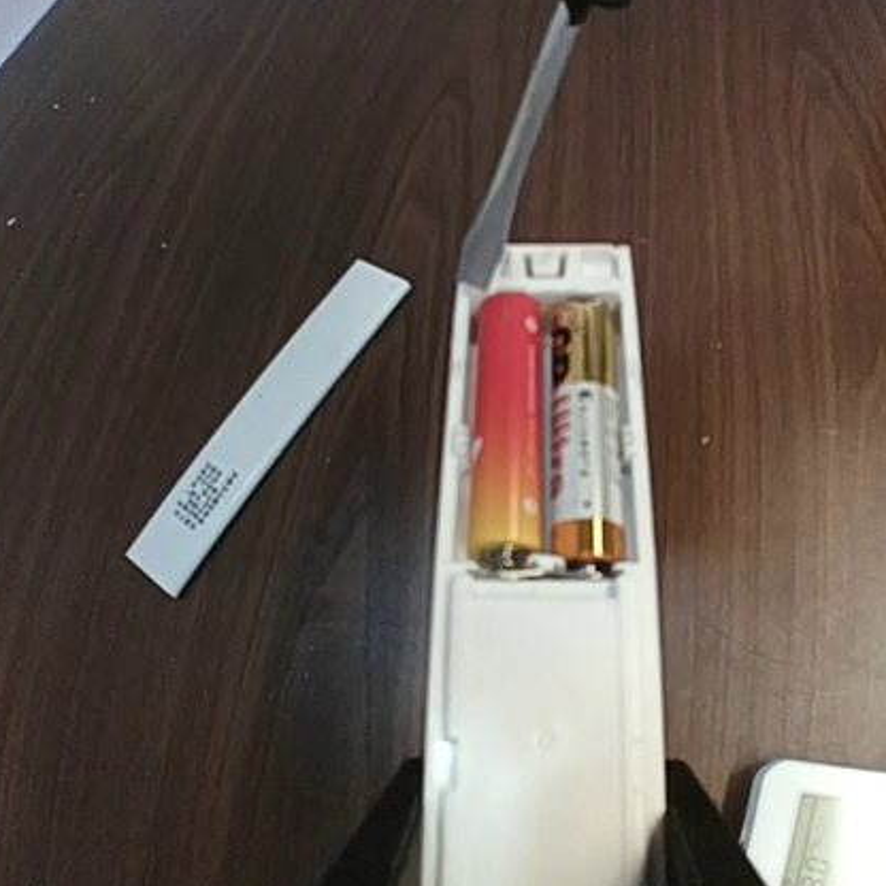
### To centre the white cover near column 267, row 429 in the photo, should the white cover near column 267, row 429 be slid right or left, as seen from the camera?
Right

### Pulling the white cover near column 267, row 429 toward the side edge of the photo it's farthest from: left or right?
Right

